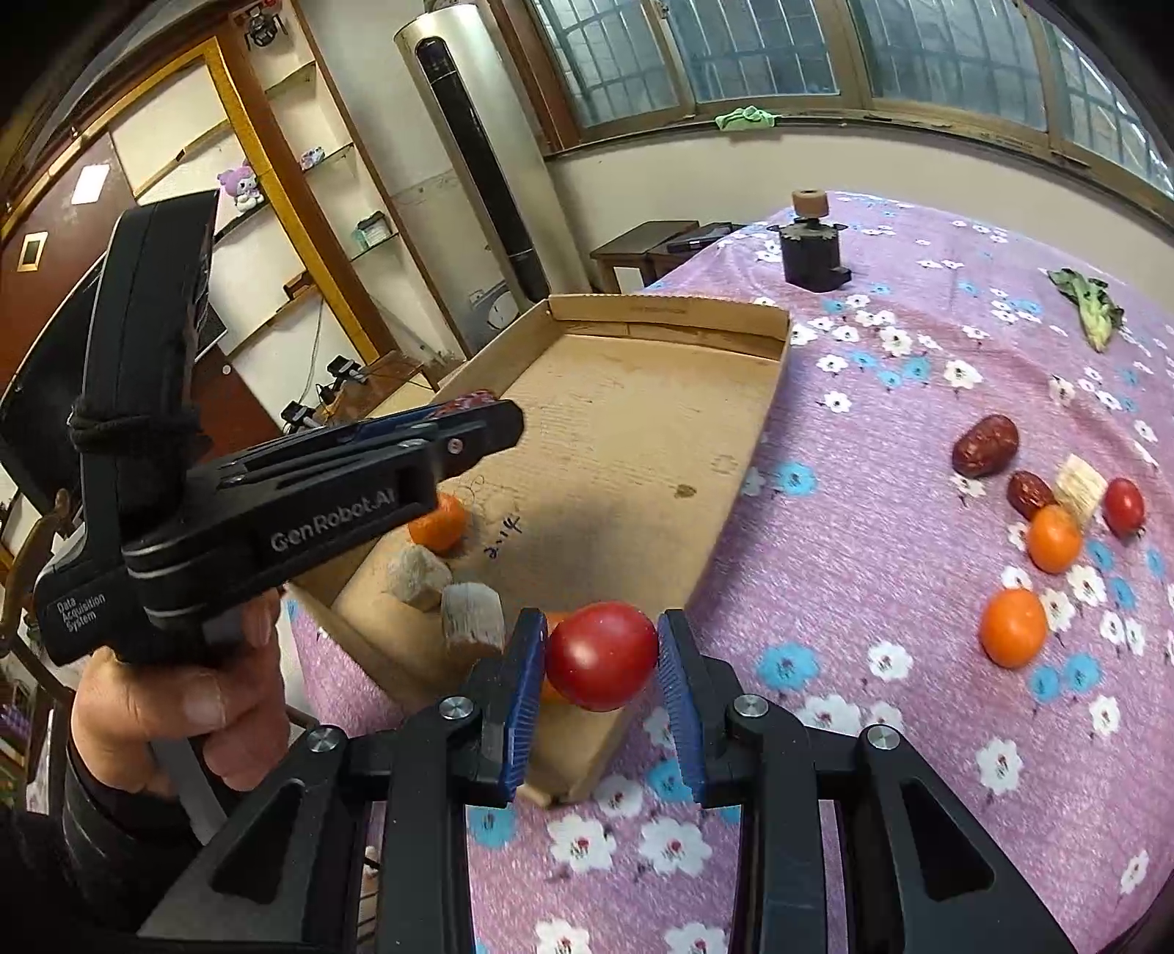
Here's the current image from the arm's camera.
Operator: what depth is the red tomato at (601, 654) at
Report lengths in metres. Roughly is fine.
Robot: 0.10 metres
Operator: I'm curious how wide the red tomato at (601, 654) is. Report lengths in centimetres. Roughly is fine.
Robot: 3 centimetres
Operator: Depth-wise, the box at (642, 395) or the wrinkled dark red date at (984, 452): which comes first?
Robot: the wrinkled dark red date
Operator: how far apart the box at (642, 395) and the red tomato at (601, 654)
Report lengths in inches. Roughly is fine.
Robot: 9 inches
